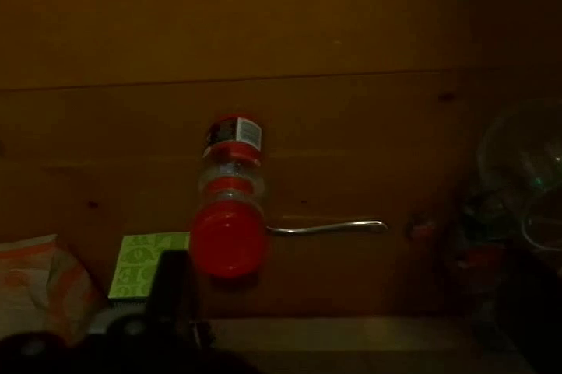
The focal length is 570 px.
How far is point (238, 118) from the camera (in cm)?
47.2
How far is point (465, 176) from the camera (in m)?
0.508
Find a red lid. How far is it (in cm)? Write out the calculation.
Position in the image: (227, 247)
Edge pixels: (228, 200), (228, 277)
Size in the image = 277 − 200 = 77 px
Physical size ≈ 5.3 cm
Depth = focal length × physical size ÷ size in the image = 570 × 5.3 ÷ 77 = 39.2 cm
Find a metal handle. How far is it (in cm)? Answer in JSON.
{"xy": [373, 225], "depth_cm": 54.7}
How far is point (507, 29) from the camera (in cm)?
41.8
